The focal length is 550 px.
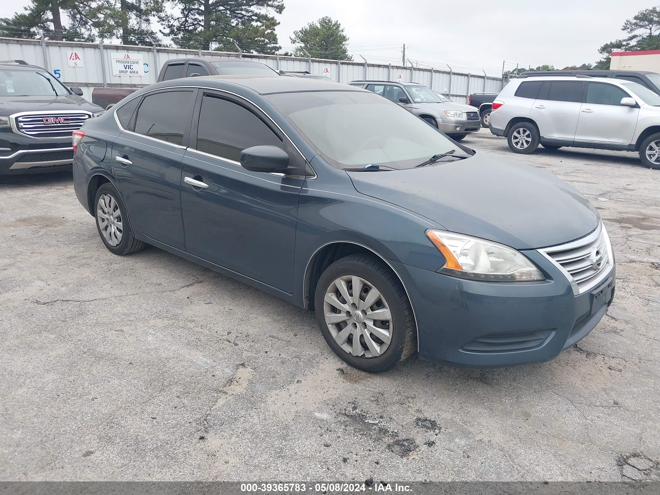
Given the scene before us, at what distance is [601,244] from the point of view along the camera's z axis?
3367 mm

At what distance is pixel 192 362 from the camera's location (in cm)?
344

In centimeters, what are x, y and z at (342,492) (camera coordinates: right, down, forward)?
(5, 107, 240)

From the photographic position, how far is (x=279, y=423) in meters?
2.84

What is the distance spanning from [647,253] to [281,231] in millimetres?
4110

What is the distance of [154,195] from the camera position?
14.8 feet

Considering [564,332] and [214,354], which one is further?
[214,354]

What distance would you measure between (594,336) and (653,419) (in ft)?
3.19

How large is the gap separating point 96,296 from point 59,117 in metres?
5.34

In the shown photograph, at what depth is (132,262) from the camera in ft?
17.0

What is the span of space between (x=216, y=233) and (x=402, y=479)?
7.40 ft

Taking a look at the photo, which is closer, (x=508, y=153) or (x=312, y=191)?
(x=312, y=191)

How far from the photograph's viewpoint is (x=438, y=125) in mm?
14609

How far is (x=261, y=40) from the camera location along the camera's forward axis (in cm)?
3881

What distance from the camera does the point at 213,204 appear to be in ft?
13.1

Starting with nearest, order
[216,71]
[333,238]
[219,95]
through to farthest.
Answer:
[333,238]
[219,95]
[216,71]

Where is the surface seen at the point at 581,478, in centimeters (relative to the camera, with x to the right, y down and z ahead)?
(114, 104, 247)

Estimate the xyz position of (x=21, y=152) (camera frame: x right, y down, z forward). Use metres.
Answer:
(-4.59, -1.42, 8.16)

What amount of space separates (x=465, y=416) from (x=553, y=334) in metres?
0.64

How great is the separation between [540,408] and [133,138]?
12.6 feet

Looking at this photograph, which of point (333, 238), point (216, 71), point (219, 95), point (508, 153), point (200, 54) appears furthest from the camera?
point (200, 54)

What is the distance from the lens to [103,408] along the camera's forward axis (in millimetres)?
2953

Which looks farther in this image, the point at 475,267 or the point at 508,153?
the point at 508,153
